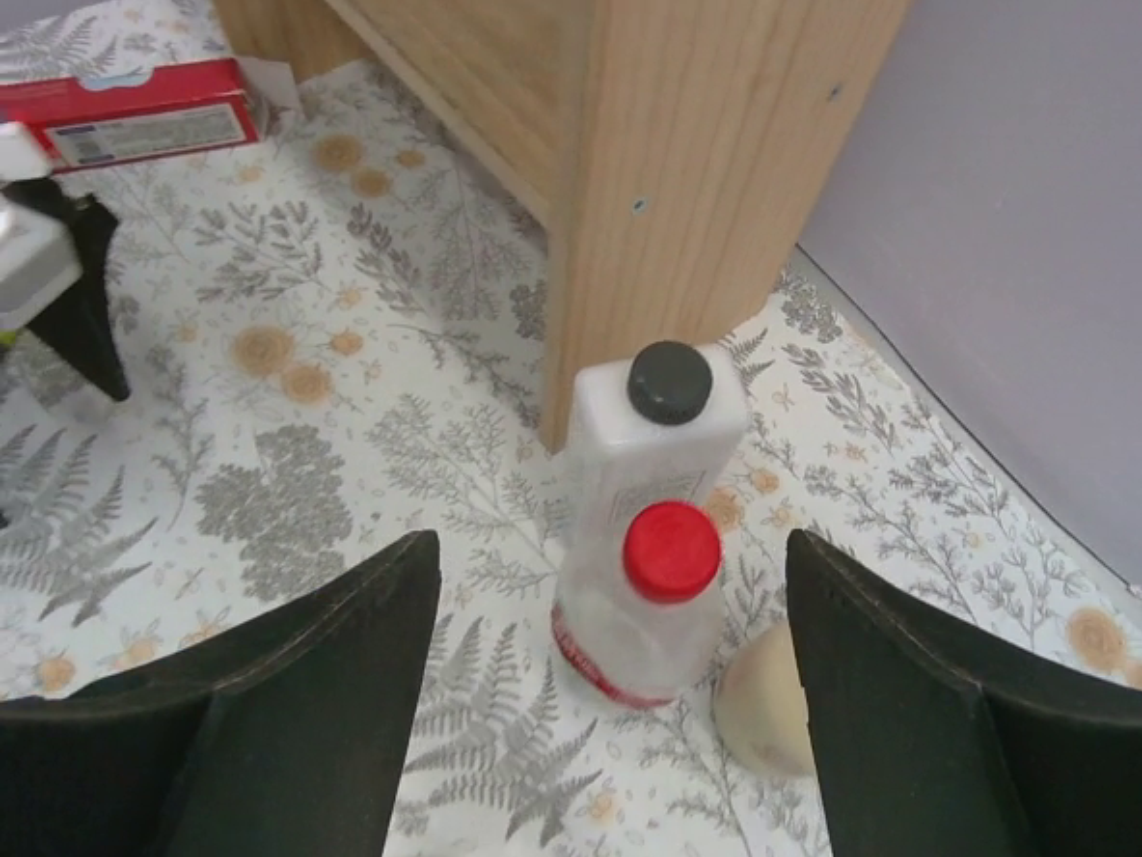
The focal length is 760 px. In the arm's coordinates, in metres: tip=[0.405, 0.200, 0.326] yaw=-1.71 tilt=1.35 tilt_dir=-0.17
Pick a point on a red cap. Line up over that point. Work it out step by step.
Red cap: at (670, 554)
Spot straight below the gripper: (551, 736)
Offset right in the picture ≈ 0.027 m
Offset up in the picture ≈ 0.028 m
Picture right, in the arm's axes = (cos(yaw), sin(yaw)) = (cos(-1.71), sin(-1.71)) = (-0.139, -0.990)
Picture up, in the arm's axes = (-sin(yaw), cos(yaw)) = (0.990, -0.139)
Move = offset right × picture right + offset up × picture up = 0.027 × (-0.139, -0.990) + 0.028 × (0.990, -0.139) = (0.024, -0.031) m
Target = tip + move = (0.405, 0.200) + (0.024, -0.031) = (0.429, 0.169) m
Length of the move = √(0.024² + (-0.031)²) = 0.039 m
Lined up before the move (within 0.02 m)? 0.039 ≥ 0.02, so no
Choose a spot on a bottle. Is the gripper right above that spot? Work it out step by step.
Bottle: at (649, 651)
Spot straight below the gripper: (551, 736)
Offset right in the picture ≈ 0.030 m
Offset up in the picture ≈ 0.013 m
Picture right, in the arm's axes = (cos(yaw), sin(yaw)) = (cos(-1.71), sin(-1.71)) = (-0.139, -0.990)
Picture up, in the arm's axes = (-sin(yaw), cos(yaw)) = (0.990, -0.139)
Move = offset right × picture right + offset up × picture up = 0.030 × (-0.139, -0.990) + 0.013 × (0.990, -0.139) = (0.009, -0.032) m
Target = tip + move = (0.405, 0.200) + (0.009, -0.032) = (0.414, 0.168) m
Length of the move = √(0.009² + (-0.032)²) = 0.033 m
Lined up (within 0.02 m)? 0.033 ≥ 0.02, so no
